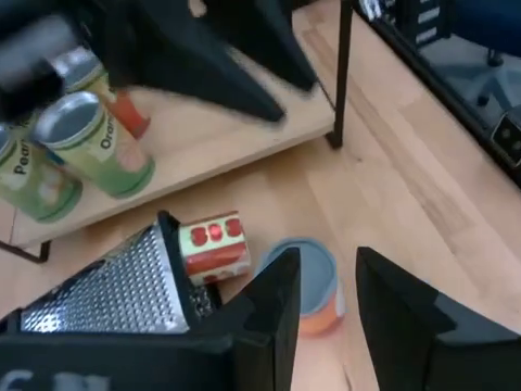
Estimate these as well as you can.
Question: Relative to the red can located at 213,244, is the flat metal grater located at 106,293 on the left or the right in the image?
Answer: left

Question: do the fingertips overshoot the red can located at 213,244 when the gripper goes 44 centimeters forward?
Answer: yes

Question: Based on this camera view, which vertical direction (up or down) moves the gripper away from the flat metal grater located at 106,293?
Answer: up

Question: Does pushing the gripper 20 centimeters ahead make its fingertips overshoot the flat metal grater located at 106,293?
Answer: yes

